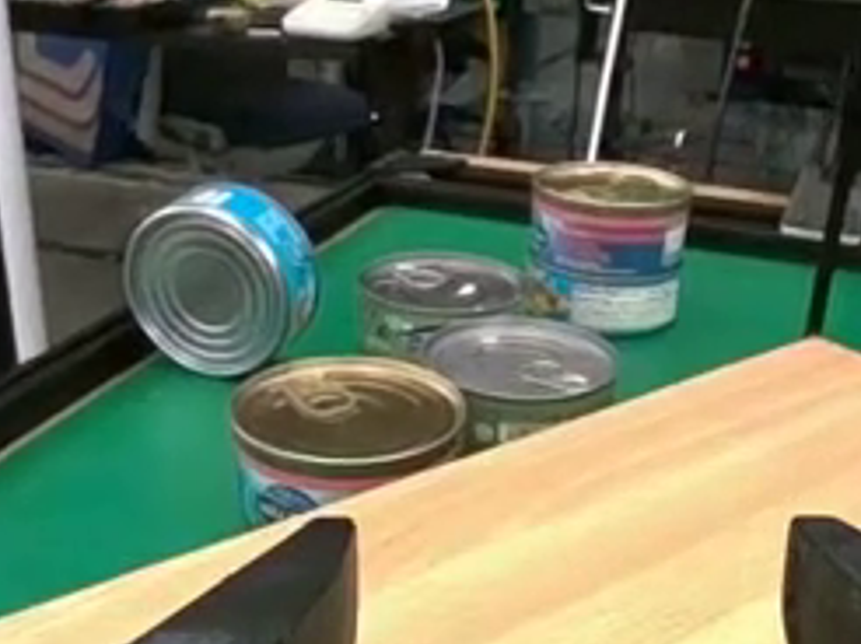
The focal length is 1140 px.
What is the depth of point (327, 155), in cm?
221.2
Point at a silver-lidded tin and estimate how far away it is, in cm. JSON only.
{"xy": [428, 288], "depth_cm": 55.5}
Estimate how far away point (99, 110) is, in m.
2.538
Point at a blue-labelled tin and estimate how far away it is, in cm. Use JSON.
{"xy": [218, 267], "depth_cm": 50.4}
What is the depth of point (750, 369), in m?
0.450
